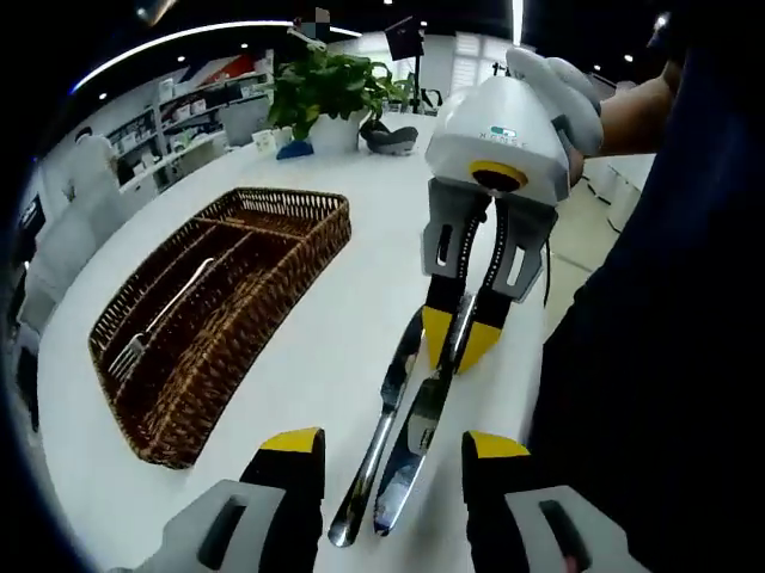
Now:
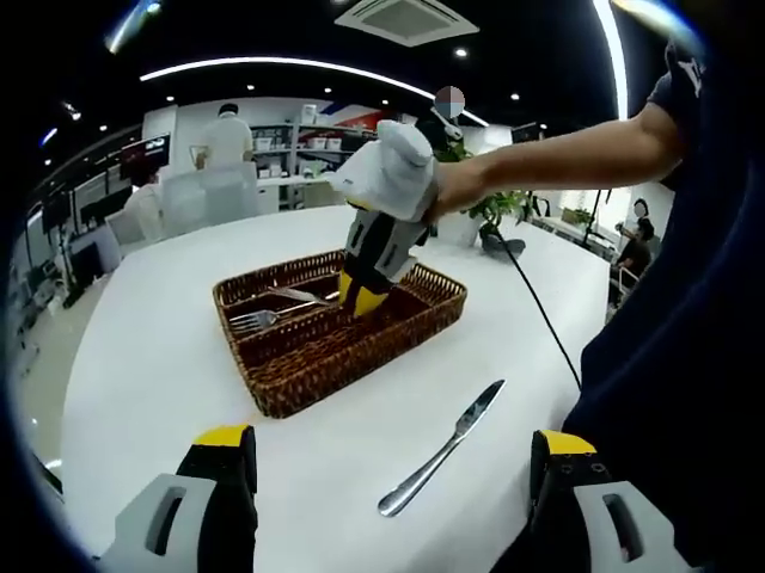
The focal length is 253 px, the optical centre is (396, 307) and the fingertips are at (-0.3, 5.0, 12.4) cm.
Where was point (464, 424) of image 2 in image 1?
[392, 390]
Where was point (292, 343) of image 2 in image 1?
[168, 365]
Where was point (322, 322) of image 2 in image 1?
[188, 319]
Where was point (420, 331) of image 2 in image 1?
[296, 278]
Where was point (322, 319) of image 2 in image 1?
[186, 313]
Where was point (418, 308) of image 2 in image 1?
[285, 249]
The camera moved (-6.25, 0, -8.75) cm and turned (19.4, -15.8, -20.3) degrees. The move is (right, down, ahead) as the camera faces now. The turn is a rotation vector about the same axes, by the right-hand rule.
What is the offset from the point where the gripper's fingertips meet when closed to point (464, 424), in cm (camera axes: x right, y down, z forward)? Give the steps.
Same point in image 1: (392, 390)
Lens distortion: too large to triangulate
Estimated depth ≈ 24.6 cm
Right of the camera ≈ 7.4 cm
Down from the camera ≈ 12.7 cm
Offset = (right, down, depth) - fingertips = (7.4, 12.7, 24.6) - (-0.3, 5.0, 12.4) = (7.7, 7.7, 12.2) cm
Is that point where the fingertips would close? no
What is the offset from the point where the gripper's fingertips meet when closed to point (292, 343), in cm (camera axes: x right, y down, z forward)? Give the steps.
Same point in image 1: (168, 365)
Lens distortion: too large to triangulate
Estimated depth ≈ 29.4 cm
Right of the camera ≈ -13.0 cm
Down from the camera ≈ 4.5 cm
Offset = (right, down, depth) - fingertips = (-13.0, 4.5, 29.4) - (-0.3, 5.0, 12.4) = (-12.7, -0.5, 17.0) cm
Is that point where the fingertips would close? no
